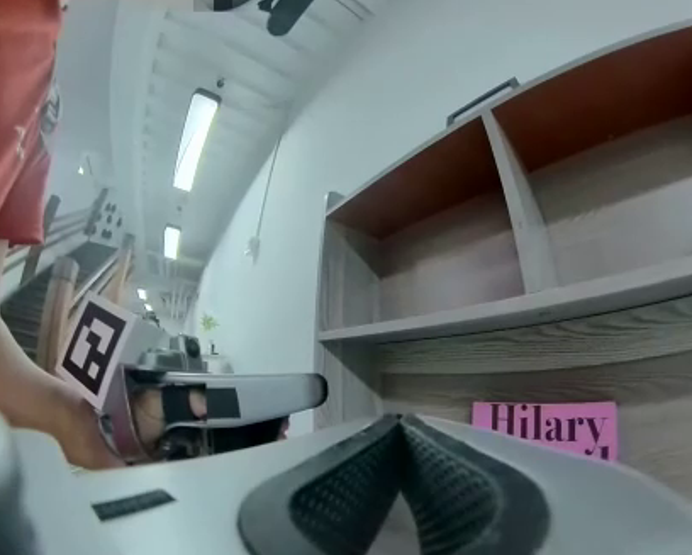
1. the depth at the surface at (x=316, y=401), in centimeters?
15.8 centimeters from the camera.
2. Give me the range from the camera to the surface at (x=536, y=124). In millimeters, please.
216 millimeters.
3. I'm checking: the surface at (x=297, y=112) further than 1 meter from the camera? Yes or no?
Yes
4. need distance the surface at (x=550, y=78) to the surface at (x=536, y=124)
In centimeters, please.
About 6.0 centimeters apart.
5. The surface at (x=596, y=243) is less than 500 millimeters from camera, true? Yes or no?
Yes
